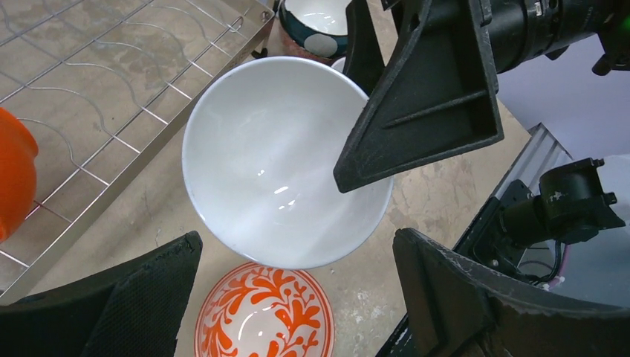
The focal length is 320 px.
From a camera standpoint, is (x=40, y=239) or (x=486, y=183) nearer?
(x=40, y=239)

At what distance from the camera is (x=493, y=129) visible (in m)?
0.148

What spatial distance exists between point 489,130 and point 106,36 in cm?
41.8

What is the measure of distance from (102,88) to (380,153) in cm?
33.4

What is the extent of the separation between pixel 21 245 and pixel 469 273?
338mm

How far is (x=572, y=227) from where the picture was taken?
381 mm

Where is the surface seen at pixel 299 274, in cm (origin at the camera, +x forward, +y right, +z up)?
(28.8, -1.9, -8.4)

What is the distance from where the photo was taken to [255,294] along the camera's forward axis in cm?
29.9

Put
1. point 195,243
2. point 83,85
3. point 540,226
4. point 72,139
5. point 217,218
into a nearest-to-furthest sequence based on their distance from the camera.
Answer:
point 195,243 → point 217,218 → point 72,139 → point 83,85 → point 540,226

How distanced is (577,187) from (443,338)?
1.262ft

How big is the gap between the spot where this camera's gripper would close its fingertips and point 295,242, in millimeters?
49

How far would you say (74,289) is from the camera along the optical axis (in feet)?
0.268

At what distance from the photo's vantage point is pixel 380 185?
6.94 inches

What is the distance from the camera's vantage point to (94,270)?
0.901ft

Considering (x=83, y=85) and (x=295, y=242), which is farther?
(x=83, y=85)

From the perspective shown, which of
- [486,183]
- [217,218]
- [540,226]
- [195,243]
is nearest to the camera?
[195,243]

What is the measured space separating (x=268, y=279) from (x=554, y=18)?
0.283 m

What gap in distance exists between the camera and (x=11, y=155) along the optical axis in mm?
193

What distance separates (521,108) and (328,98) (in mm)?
647

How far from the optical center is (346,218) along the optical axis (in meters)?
0.187

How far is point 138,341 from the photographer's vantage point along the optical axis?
0.312ft

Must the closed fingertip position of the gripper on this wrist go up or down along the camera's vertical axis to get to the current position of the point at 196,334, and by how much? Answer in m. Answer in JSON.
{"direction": "down", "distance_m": 0.091}

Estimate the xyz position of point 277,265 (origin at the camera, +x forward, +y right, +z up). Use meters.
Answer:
(0.188, -0.025, -0.049)

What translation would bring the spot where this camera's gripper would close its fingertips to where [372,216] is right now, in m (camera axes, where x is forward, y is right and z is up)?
(0.027, 0.037, 0.006)

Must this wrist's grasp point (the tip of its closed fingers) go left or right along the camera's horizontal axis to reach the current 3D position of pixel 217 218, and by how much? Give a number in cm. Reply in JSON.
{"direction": "left", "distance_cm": 5.4}

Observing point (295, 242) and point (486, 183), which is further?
point (486, 183)

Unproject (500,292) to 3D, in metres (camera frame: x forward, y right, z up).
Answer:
(0.076, 0.043, -0.027)
